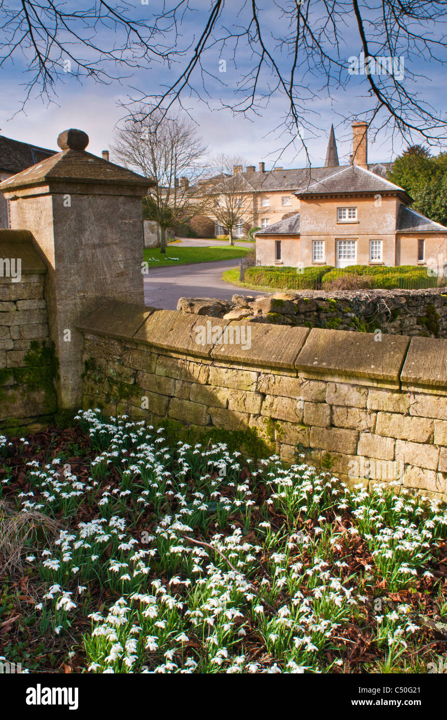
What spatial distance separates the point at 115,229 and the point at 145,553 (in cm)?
375

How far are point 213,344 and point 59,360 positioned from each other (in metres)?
2.07

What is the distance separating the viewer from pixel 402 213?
33188 millimetres

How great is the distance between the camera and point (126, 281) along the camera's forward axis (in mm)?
6117

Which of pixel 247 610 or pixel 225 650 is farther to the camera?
pixel 247 610

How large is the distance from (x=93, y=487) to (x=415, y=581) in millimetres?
2505

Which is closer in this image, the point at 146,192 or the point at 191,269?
the point at 146,192

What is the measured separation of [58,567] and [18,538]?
0.53 m

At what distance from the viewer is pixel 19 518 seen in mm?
3619

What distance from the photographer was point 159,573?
3307 millimetres

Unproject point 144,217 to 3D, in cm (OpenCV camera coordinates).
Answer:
(-582, -1051, 3900)

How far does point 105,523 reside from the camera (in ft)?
12.5

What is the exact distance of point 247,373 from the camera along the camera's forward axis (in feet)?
14.8

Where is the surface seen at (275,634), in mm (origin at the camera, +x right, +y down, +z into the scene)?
(264, 1399, 2689)

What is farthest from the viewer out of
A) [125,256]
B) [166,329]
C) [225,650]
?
[125,256]

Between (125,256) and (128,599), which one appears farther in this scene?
(125,256)

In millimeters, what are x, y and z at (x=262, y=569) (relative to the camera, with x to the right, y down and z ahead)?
(247, 1327, 3348)

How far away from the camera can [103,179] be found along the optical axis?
559 cm

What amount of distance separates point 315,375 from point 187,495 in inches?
54.5

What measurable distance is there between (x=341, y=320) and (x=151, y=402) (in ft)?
13.0

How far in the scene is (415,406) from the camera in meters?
3.74

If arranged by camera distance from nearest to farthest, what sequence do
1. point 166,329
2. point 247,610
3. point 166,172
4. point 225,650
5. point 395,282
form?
point 225,650 < point 247,610 < point 166,329 < point 395,282 < point 166,172

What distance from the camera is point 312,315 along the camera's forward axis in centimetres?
762
